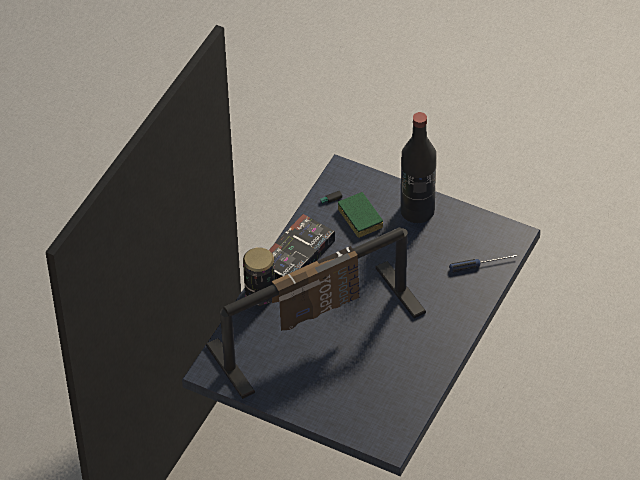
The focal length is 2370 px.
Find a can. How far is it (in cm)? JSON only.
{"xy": [258, 271], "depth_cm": 496.7}
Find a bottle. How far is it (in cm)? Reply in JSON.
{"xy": [418, 174], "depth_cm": 507.7}
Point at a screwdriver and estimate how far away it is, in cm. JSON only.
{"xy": [470, 264], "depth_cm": 510.2}
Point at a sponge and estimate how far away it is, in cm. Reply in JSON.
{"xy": [360, 214], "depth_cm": 518.6}
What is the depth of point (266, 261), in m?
4.979
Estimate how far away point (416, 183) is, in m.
5.100
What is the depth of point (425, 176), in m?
5.085
